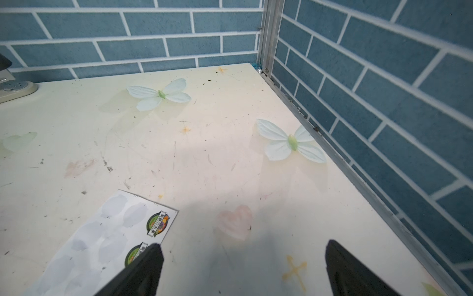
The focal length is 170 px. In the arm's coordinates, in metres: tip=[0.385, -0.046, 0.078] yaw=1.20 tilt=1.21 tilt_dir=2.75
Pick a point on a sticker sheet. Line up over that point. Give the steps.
Sticker sheet: at (130, 223)
Where the gripper would land: (235, 273)
Offset right in the image ≈ -0.106 m
Offset up in the image ≈ 0.037 m
Image right, in the arm's axes = (cos(yaw), sin(yaw)) = (cos(1.20), sin(1.20)) = (0.362, 0.932)
Image up, in the arm's axes = (-sin(yaw), cos(yaw)) = (-0.932, 0.362)
Move = offset right * image right + offset up * image up = -0.106 * (0.362, 0.932) + 0.037 * (-0.932, 0.362) = (-0.073, -0.085) m
New position = tip + move = (0.385, -0.046) + (-0.073, -0.085) = (0.312, -0.131) m
Length of the move = sqrt((-0.073)^2 + (-0.085)^2) = 0.112 m
Lined up already (within 0.02 m)? 0.112 >= 0.02, so no
